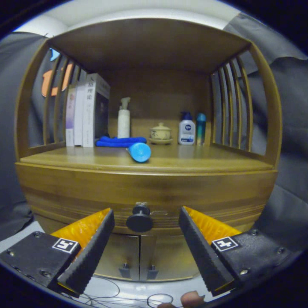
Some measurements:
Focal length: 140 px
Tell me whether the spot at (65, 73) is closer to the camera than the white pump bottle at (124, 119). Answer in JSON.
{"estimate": true}
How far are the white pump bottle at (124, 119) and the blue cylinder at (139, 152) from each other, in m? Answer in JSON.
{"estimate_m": 0.299}
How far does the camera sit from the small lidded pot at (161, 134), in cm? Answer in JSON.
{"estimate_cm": 45.3}
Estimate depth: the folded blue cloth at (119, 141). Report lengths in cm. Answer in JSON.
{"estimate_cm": 38.7}
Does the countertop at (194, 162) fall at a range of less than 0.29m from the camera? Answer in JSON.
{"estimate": true}
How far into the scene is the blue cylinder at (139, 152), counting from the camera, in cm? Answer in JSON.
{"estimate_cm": 21.0}
